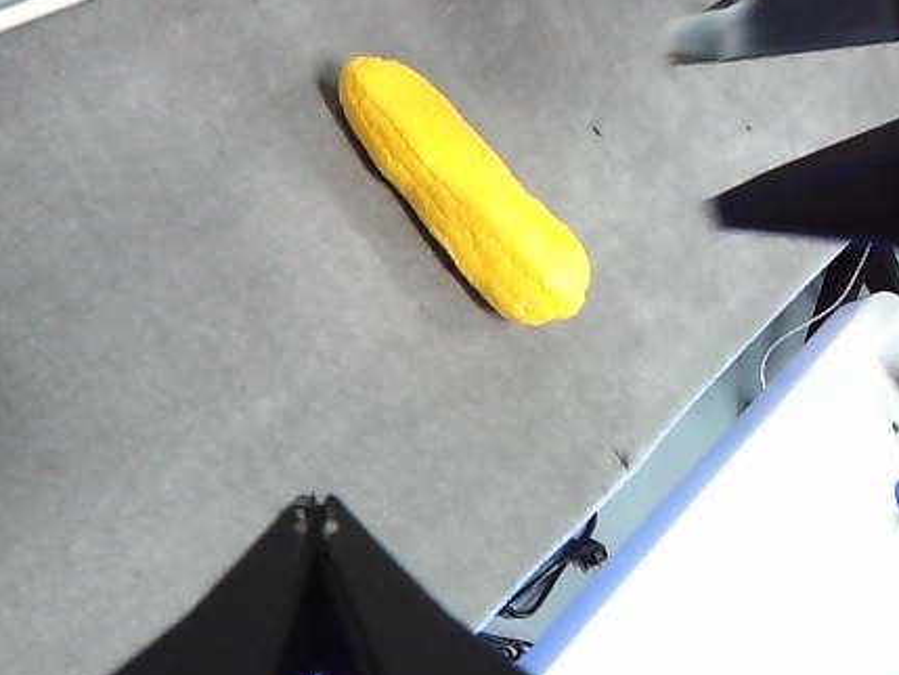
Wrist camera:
How far does the arm still need to advance before the fingertips are even with the corn? Roughly is fine. Spell it out.
twenty-seven centimetres
How far left or right should I steer the arm to line up with the corn? Roughly is fine. Spell it out.
six centimetres to the right
